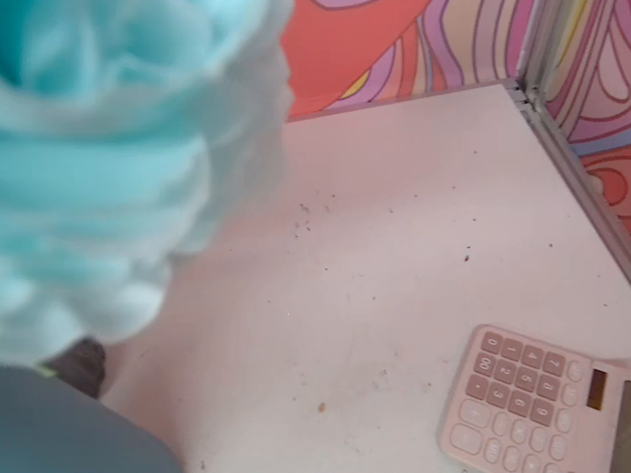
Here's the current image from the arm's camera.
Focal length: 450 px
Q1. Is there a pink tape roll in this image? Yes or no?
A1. no

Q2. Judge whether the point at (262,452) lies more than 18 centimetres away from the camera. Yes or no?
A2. yes

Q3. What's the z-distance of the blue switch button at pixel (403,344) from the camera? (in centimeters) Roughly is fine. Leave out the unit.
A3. not found

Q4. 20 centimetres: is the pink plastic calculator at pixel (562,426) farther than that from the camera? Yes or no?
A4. yes

